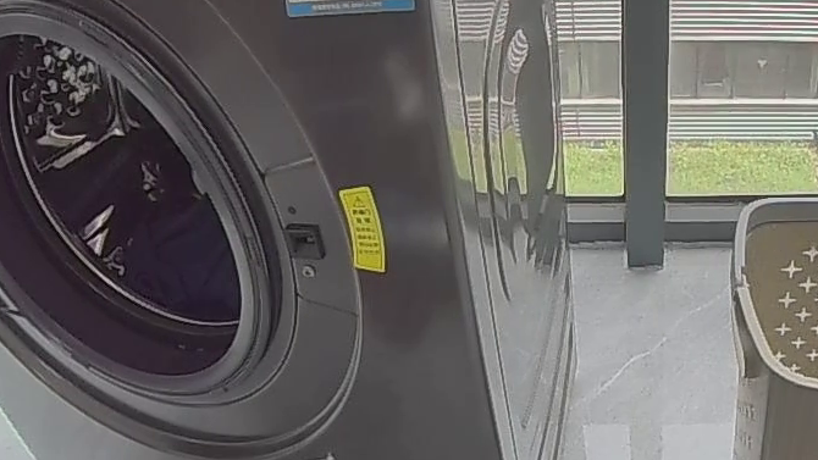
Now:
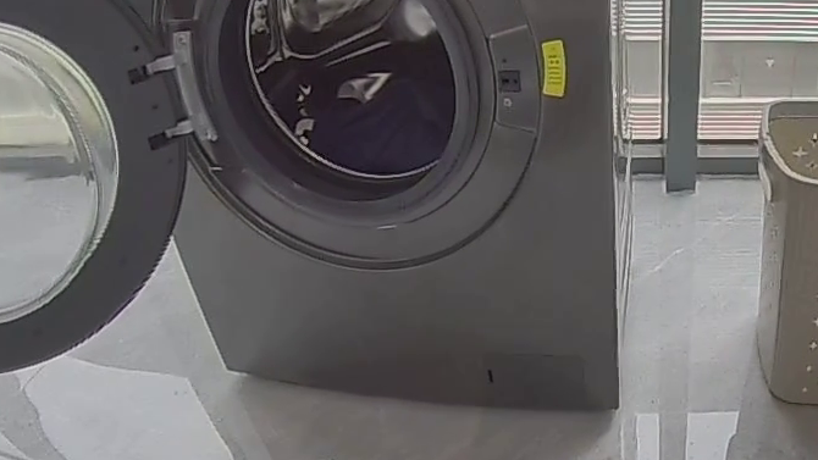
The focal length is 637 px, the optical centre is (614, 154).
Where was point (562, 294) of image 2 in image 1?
out of view
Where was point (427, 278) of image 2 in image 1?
out of view
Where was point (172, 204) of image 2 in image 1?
out of view
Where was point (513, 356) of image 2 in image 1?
out of view
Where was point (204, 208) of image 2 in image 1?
out of view
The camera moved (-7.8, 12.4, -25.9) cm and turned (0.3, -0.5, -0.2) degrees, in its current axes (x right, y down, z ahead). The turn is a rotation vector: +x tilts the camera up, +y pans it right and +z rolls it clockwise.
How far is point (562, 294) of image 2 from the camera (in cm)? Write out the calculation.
In image 1: out of view, so can't triangulate
Estimated depth: about 71.8 cm
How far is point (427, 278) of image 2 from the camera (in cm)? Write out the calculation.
In image 1: out of view, so can't triangulate
Estimated depth: about 72.4 cm
